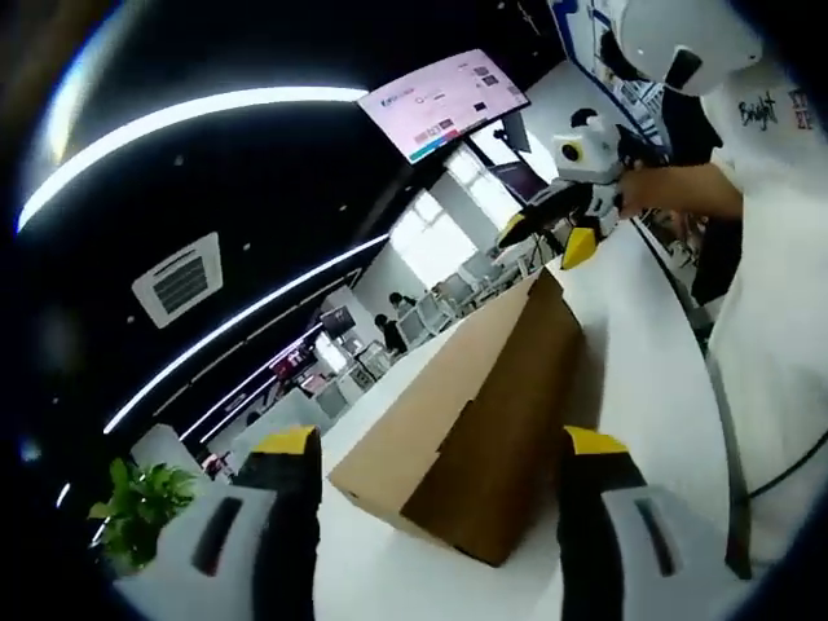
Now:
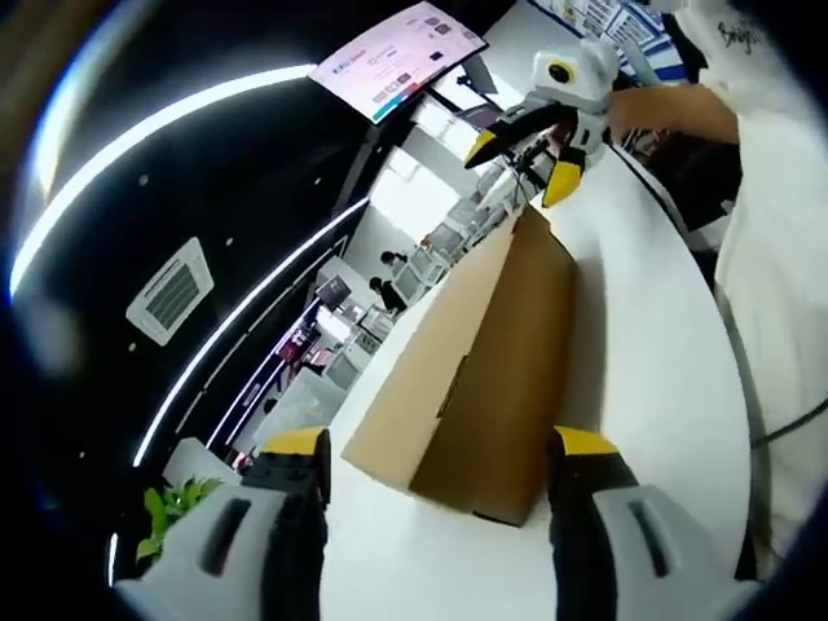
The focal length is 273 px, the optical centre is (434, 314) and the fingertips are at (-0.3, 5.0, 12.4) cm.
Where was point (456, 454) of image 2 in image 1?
[447, 487]
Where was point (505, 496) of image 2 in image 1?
[487, 533]
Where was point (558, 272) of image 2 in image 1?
[564, 338]
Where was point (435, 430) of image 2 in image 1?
[432, 463]
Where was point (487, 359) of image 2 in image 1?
[488, 406]
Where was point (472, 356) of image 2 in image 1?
[477, 402]
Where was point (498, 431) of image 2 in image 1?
[491, 472]
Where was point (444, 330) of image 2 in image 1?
[450, 375]
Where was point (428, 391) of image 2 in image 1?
[428, 428]
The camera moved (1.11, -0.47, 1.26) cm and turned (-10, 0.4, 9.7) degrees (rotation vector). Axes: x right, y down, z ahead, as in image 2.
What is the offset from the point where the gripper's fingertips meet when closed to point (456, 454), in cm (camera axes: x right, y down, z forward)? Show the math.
In image 1: (447, 487)
Lens distortion: too large to triangulate
Depth by eye ~ 13.1 cm
Right of the camera ~ 1.1 cm
Down from the camera ~ 7.4 cm
From the fingertips = (right, down, depth) - fingertips = (1.1, 7.4, 13.1) - (-0.3, 5.0, 12.4) = (1.4, 2.4, 0.7) cm
Between the fingers? no
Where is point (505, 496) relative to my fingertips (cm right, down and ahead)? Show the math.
In image 1: (487, 533)
Lens distortion: too large to triangulate
Depth by eye ~ 13.6 cm
Right of the camera ~ 4.3 cm
Down from the camera ~ 11.1 cm
From the fingertips = (right, down, depth) - fingertips = (4.3, 11.1, 13.6) - (-0.3, 5.0, 12.4) = (4.6, 6.1, 1.2) cm
Between the fingers? no
